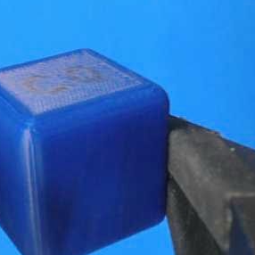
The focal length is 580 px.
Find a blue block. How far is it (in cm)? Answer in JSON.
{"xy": [68, 149], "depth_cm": 11.8}
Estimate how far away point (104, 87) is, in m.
0.129
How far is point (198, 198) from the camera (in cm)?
11.6
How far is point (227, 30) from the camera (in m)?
0.464
